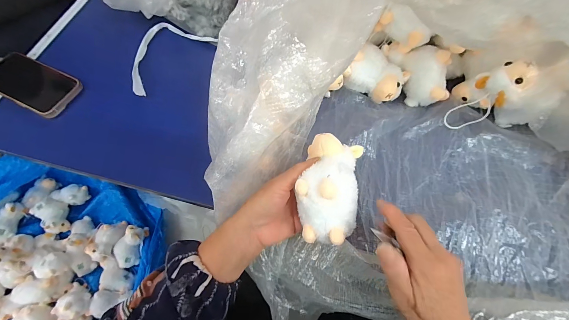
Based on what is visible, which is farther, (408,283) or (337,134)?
(337,134)

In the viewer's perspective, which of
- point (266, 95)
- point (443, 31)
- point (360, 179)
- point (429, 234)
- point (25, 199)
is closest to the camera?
point (266, 95)

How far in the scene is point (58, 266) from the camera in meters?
0.661

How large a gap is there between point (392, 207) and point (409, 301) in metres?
0.083

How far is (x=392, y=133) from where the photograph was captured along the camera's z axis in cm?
39.4

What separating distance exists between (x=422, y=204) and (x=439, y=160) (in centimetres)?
7.8

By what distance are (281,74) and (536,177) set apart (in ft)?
1.361

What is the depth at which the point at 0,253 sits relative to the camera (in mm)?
621

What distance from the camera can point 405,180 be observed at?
367 mm

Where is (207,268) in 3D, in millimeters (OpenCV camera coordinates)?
(-82, 115, 272)

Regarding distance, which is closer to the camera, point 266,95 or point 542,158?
point 266,95

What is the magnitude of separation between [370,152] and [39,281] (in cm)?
88.1

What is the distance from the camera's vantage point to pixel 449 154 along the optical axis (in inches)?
14.95

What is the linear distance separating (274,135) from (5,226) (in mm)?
946

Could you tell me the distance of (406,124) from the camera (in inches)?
15.75

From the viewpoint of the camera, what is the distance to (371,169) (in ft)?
1.213

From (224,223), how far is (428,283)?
205 millimetres

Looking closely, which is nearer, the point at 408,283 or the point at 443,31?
the point at 408,283

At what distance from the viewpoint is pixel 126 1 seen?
0.393 meters

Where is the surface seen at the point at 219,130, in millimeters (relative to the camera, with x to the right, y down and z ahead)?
(-74, -34, 289)

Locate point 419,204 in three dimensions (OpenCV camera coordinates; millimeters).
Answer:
(181, 59, 349)

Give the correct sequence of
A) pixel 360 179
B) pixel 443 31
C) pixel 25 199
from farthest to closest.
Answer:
pixel 25 199 → pixel 360 179 → pixel 443 31

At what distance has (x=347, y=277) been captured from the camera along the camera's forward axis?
1.053 feet
